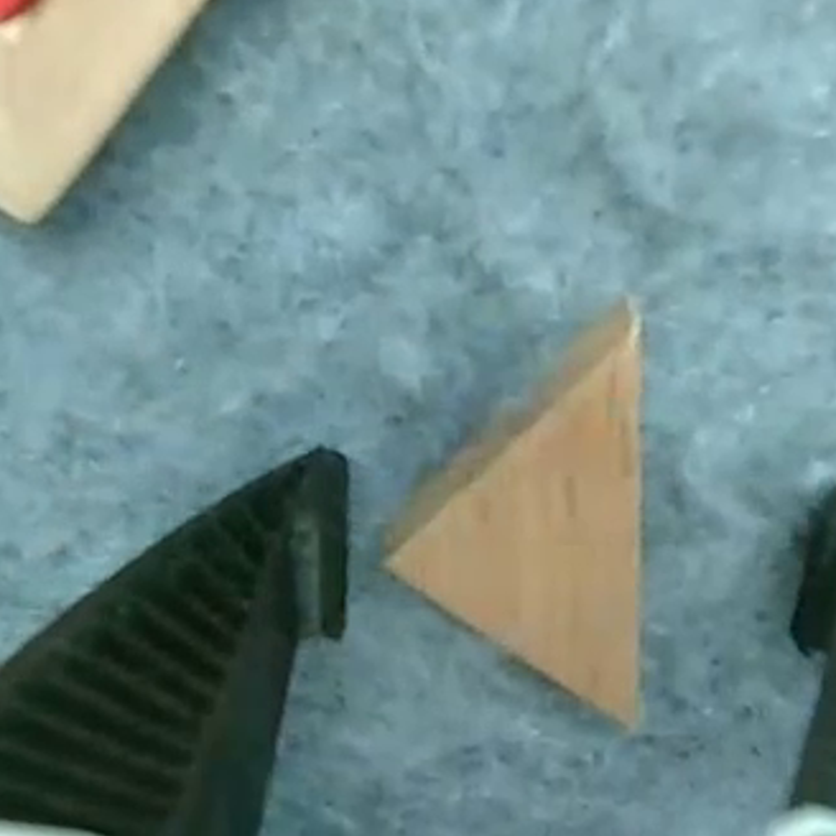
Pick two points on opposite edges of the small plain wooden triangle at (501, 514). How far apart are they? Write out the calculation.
Actual size ≈ 2.4 cm
Endpoints: (398, 514), (641, 514)
Size in pixels = 641 - 398 = 243 px
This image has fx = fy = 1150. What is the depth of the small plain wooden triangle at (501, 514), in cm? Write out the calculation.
Distance from the camera = focal length * actual size / size in pixels = 1150 * 2.4 / 243 = 11.4 cm
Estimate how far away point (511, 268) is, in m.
0.106
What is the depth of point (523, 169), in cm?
10.2
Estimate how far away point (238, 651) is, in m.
0.093
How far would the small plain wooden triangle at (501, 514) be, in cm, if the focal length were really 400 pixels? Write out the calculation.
Distance from the camera = focal length * actual size / size in pixels = 400 * 2.4 / 243 = 4.0 cm
